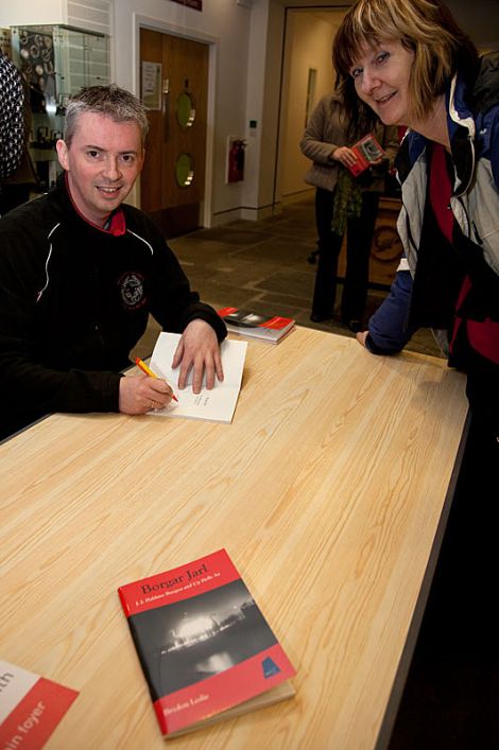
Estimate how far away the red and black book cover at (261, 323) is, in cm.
184.3
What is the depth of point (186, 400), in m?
1.44
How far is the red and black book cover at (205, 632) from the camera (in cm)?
75.9
